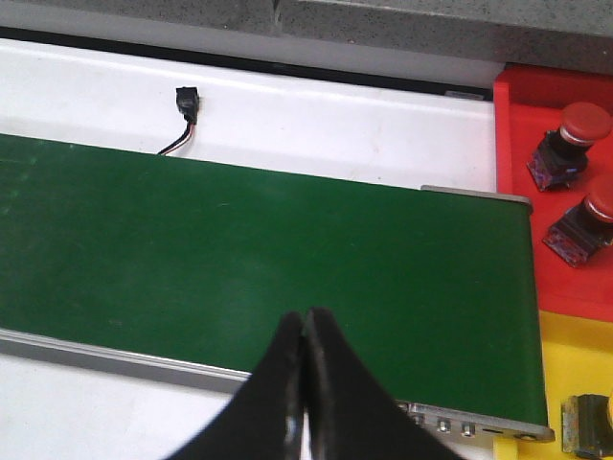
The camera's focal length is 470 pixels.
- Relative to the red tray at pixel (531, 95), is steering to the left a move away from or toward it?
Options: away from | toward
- away from
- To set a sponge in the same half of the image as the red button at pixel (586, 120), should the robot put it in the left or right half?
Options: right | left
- right
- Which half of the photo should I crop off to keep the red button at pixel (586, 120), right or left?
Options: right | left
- left
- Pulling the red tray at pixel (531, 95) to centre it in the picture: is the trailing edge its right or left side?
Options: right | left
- right
